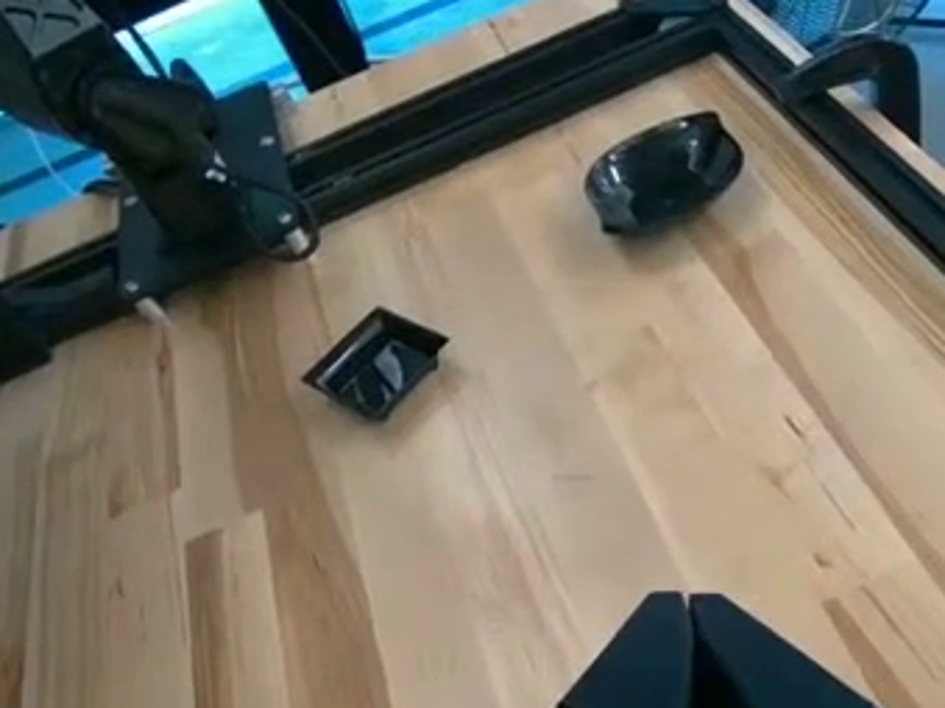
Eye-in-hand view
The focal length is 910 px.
Horizontally speaking, does the round plate at (662,174) need to move left or right to be in the middle of the image? -> Left
With the gripper camera view in mind, would the round plate at (662,174) be wider than 60 mm? Write 1 for yes and 0 for no. -> 1
With the round plate at (662,174) as the reference, is the square plate at (377,366) down or up on screen? -> Down
In the frame, is the round plate at (662,174) to the right or to the left of the square plate at (377,366)? -> Right
